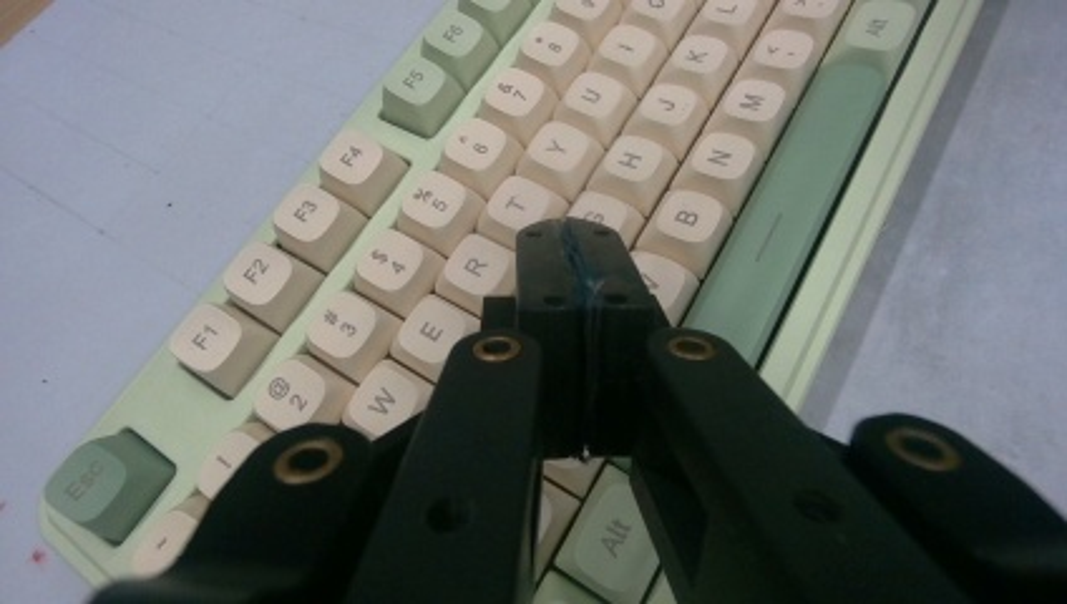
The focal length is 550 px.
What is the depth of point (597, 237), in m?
0.102
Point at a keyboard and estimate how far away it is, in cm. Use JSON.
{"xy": [705, 124], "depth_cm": 14.3}
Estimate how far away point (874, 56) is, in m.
0.138
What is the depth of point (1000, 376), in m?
0.127
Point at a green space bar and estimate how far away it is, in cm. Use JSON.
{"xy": [746, 290], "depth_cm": 11.8}
